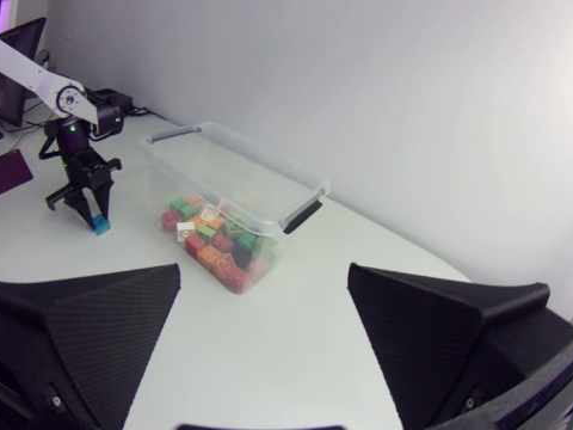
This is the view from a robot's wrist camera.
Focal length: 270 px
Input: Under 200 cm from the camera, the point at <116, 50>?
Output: Yes.
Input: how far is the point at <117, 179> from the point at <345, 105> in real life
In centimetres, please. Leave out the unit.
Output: 59.4
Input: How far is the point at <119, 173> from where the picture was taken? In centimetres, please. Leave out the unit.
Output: 58.5
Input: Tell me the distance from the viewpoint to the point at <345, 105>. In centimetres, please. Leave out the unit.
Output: 63.3
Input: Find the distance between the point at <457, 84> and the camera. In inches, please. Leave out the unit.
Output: 18.8
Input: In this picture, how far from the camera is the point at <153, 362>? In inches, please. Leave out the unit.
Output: 11.3
